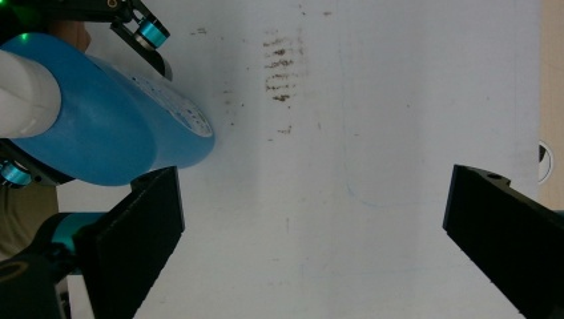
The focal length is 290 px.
point (x=318, y=120) observed depth: 30 centimeters.
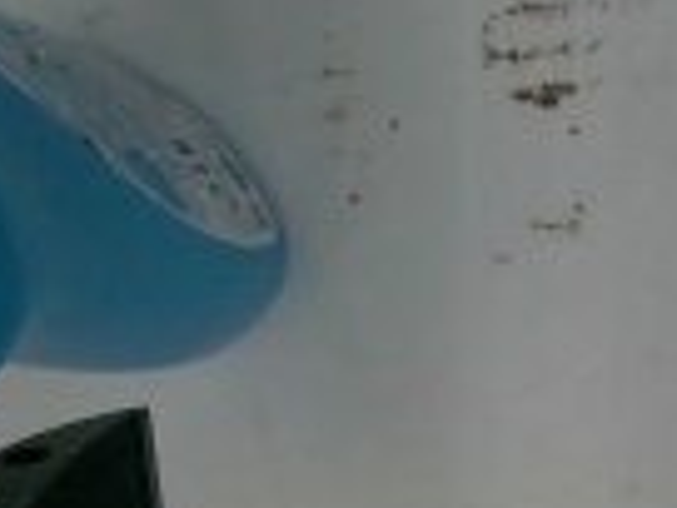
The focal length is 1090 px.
point (x=116, y=102) observed depth: 24 centimeters.
